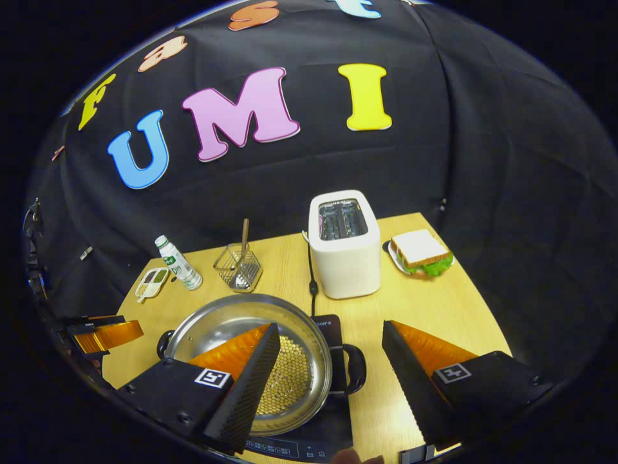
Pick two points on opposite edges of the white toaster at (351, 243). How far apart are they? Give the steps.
Real span ~ 11.6 cm
Opposite edges: (311, 249), (380, 239)
Span in the image = sqrt((380 - 311)**2 + (249 - 239)**2) = 70 px
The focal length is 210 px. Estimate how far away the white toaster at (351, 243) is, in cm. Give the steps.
Distance = focal length * real span / span in the image = 210 * 11.6 / 70 = 34.8 cm
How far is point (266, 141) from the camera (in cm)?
58.6
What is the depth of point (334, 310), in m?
0.406
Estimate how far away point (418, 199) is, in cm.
79.6
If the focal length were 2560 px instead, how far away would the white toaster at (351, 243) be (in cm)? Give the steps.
Distance = focal length * real span / span in the image = 2560 * 11.6 / 70 = 424.2 cm
